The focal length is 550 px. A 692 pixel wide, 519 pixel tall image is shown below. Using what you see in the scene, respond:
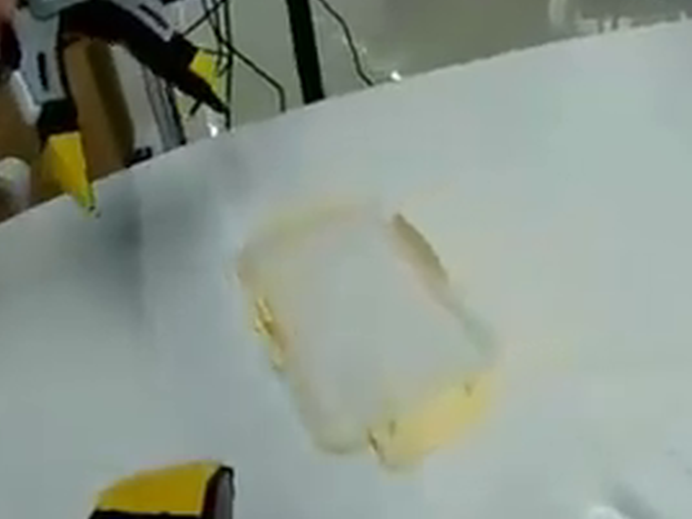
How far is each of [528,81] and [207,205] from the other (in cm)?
34.8

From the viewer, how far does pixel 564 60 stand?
564 millimetres

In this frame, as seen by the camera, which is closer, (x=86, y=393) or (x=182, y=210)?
(x=86, y=393)

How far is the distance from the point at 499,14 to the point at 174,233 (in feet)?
10.065

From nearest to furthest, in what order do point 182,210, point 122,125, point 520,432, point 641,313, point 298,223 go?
point 520,432, point 641,313, point 298,223, point 182,210, point 122,125

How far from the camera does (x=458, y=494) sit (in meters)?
0.222

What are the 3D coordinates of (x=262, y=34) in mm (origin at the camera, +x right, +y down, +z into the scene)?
(-538, -1297, 3007)

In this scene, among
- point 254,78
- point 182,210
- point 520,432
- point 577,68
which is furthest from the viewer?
point 254,78

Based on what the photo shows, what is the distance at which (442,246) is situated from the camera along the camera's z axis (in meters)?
0.349

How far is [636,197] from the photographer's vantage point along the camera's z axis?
35.4 cm

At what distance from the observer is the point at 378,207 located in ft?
1.284

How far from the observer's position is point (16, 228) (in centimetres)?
46.6

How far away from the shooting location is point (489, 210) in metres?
0.370

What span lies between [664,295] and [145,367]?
12.23 inches

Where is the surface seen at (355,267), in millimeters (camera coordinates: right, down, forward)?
(6, 5, 345)

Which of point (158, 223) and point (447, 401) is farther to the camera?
point (158, 223)

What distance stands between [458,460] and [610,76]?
0.474 meters

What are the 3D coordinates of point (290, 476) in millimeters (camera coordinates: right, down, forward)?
(-30, 102, 244)

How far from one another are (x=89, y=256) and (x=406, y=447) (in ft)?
0.978

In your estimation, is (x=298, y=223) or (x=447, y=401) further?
(x=298, y=223)

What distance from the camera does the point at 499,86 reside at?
1.719 ft

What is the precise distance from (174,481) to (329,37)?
3.094 meters

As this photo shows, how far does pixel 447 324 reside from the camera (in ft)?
0.974
